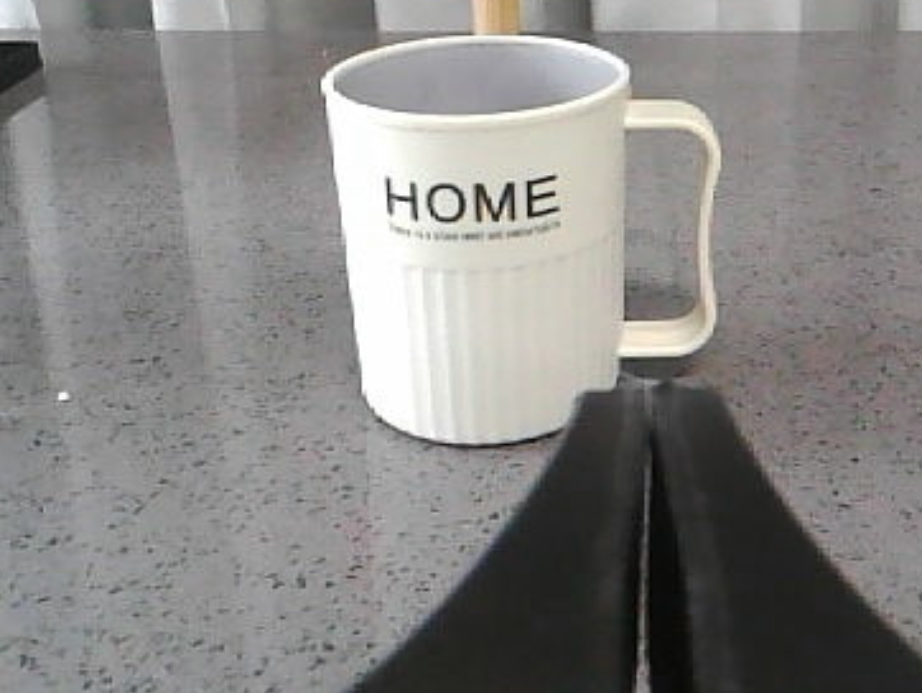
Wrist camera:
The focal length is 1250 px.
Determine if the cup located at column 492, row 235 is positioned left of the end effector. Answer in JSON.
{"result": true}

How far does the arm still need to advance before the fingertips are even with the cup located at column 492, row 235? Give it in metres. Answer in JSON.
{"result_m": 0.194}

